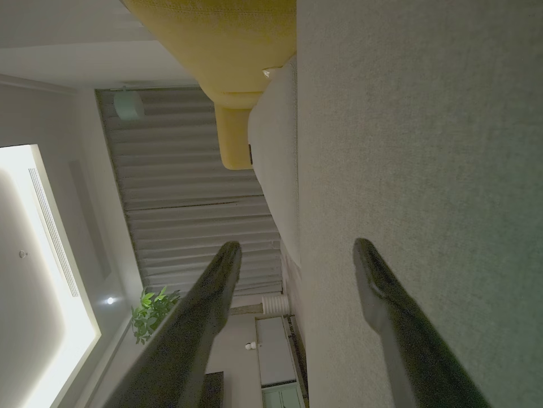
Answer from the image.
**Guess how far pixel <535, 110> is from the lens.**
8.0 cm.

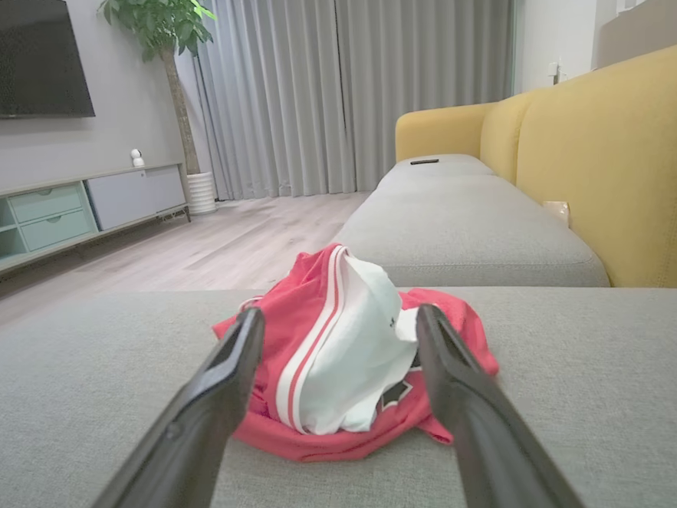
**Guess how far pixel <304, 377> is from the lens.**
22.9 cm.

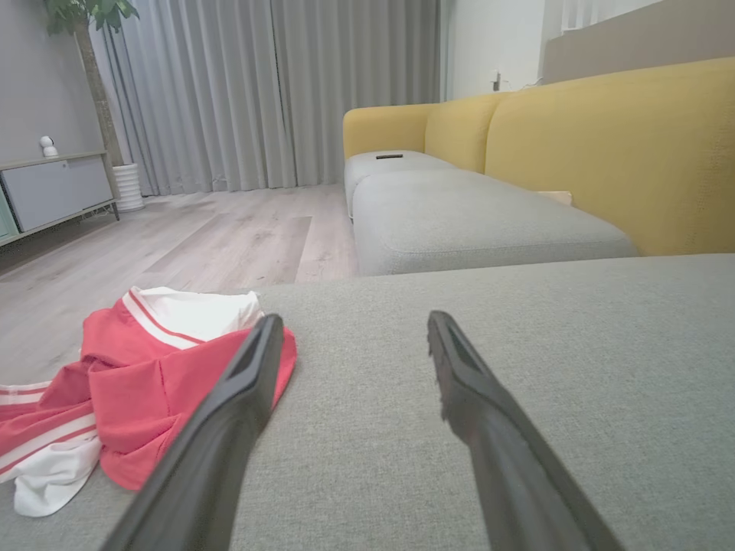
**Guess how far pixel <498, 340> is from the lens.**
35.7 cm.

